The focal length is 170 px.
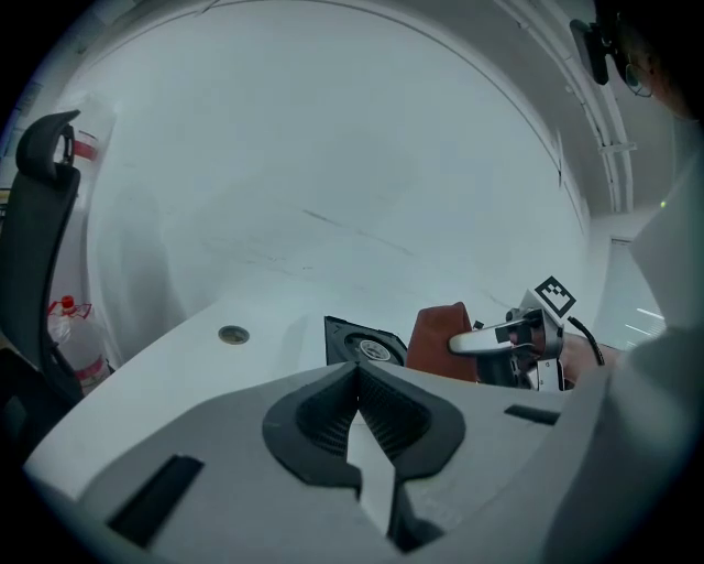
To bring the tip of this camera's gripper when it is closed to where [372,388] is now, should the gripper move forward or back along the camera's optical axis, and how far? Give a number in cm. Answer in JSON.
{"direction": "back", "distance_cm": 2.7}

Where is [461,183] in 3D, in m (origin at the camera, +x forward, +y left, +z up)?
(0.438, -0.354, 0.320)

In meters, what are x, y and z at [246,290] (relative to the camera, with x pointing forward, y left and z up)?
(0.403, 0.284, -0.023)

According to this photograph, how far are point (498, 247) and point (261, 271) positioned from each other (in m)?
0.819

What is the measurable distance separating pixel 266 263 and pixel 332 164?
1.008 ft

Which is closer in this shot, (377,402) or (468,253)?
(377,402)

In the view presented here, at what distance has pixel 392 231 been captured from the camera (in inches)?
17.22

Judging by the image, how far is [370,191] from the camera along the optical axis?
0.404m

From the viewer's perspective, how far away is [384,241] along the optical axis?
44.0 cm

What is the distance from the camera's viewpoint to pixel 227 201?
0.347m

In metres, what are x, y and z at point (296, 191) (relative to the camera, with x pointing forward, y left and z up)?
(0.375, 0.140, 0.227)

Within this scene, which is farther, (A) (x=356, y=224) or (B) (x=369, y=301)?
(B) (x=369, y=301)

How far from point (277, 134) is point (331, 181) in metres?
0.201

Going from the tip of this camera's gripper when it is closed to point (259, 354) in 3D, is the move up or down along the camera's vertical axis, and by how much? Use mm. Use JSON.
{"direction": "down", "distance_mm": 96}

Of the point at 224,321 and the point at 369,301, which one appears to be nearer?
the point at 224,321

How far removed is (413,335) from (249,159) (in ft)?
1.788

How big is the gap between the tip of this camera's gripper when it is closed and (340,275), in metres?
0.339

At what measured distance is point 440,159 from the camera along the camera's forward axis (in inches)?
16.19

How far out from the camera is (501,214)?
488 millimetres

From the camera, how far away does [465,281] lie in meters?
0.517

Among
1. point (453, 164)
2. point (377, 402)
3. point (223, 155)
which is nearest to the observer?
point (377, 402)

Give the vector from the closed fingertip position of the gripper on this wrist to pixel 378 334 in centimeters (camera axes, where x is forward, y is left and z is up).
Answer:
(31.1, -6.1, -8.5)

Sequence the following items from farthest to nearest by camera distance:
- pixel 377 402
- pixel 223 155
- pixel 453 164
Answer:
pixel 453 164 > pixel 223 155 > pixel 377 402

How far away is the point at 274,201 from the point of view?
37.1 cm

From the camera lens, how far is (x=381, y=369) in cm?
9.4

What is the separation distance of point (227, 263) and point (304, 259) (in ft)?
0.696

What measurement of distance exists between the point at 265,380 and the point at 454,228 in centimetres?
62.6
